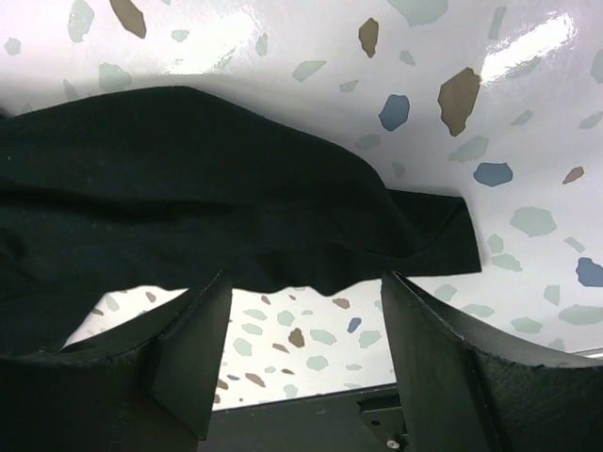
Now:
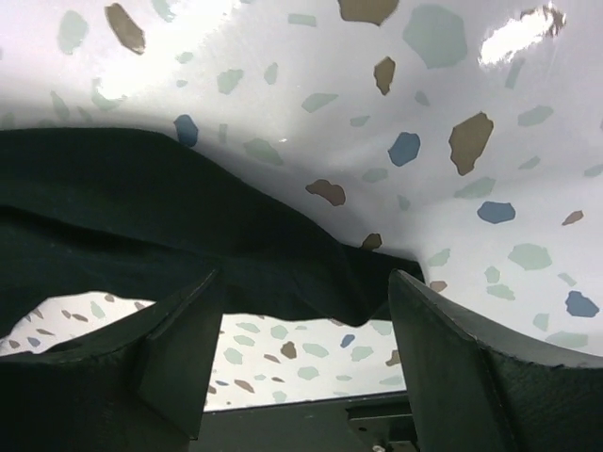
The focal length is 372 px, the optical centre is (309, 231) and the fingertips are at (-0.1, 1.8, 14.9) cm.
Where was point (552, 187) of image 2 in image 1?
[548, 143]
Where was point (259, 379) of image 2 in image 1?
[269, 372]
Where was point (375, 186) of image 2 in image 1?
[369, 153]
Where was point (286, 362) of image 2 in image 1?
[295, 351]
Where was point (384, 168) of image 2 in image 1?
[377, 134]
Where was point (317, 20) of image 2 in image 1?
out of view
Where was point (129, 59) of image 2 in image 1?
[131, 41]
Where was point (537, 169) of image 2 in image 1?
[530, 125]
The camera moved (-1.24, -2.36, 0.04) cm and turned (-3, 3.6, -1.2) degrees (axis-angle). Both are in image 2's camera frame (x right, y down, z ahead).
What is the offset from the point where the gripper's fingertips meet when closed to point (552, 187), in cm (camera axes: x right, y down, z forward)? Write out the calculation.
Same point in image 1: (548, 143)
Lens distortion: small
Corrected for the turn = (548, 143) rotated by (3, -3.6, 1.2) degrees = (521, 131)
Disparity in y = 131 − 187 = -56 px
Pixels from centre = 131 − 231 = -100 px
Depth = (focal length × move down − pixels from centre × move ahead) ÷ disparity = (372 × (-2.36) − (-100) × 0.04) ÷ (-56) = (-877.92 − (-4)) ÷ (-56) = -873.92 ÷ (-56) = 15.6 cm
Right of the camera ≈ 10.4 cm
Down from the camera ≈ -1.9 cm
Offset = (right, down, depth) − fingertips = (10.4, -1.9, 15.6) − (-0.1, 1.8, 14.9) = (10.5, -3.7, 0.7) cm
Would closing now pinch that exact spot? no
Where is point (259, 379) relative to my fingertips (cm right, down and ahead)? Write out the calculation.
Same point in image 1: (269, 372)
Lens distortion: small
Corrected for the turn = (269, 372) rotated by (3, -3.6, 1.2) degrees = (243, 350)
Disparity in y = 350 − 379 = -29 px
Pixels from centre = 350 − 231 = 119 px
Depth = (focal length × move down − pixels from centre × move ahead) ÷ disparity = (372 × (-2.36) − 119 × 0.04) ÷ (-29) = (-877.92 − 4.76) ÷ (-29) = -882.68 ÷ (-29) = 30.4 cm
Right of the camera = (x − centre x) × depth ÷ focal length = (259 − 309) × 30.4 ÷ 372 = -4.1 cm
Down from the camera = (y − centre y) × depth ÷ focal length = (379 − 231) × 30.4 ÷ 372 = 12.1 cm
Offset = (right, down, depth) − fingertips = (-4.1, 12.1, 30.4) − (-0.1, 1.8, 14.9) = (-4.0, 10.3, 15.5) cm
Would closing now pinch that exact spot? no
